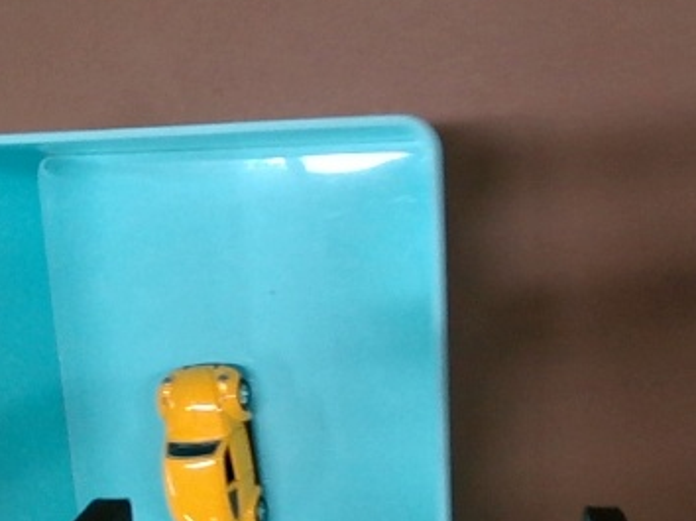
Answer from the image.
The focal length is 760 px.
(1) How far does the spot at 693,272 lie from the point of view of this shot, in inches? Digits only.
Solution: 14.8
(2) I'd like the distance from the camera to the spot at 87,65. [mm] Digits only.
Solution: 423
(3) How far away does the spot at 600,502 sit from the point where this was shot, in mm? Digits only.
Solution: 405
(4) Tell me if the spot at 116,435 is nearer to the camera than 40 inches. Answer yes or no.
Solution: Yes.
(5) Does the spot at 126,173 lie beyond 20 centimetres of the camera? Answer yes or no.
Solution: Yes.
